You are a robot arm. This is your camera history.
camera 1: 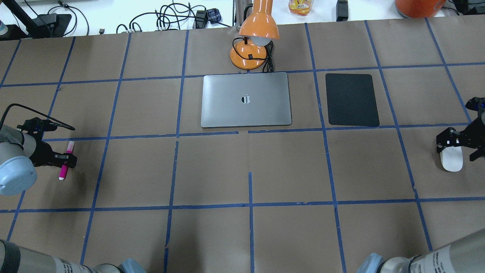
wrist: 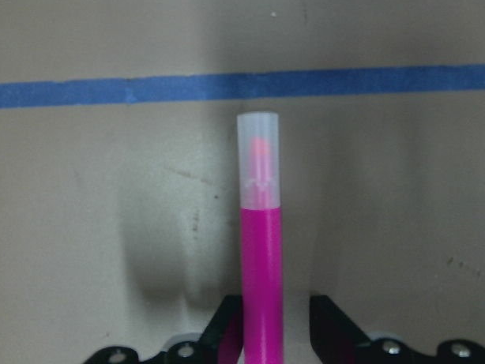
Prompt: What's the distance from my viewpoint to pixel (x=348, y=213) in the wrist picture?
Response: Approx. 14.8 cm

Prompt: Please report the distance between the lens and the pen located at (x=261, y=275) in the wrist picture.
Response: Approx. 13.7 cm

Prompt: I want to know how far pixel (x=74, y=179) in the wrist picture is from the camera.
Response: Approx. 14.9 cm

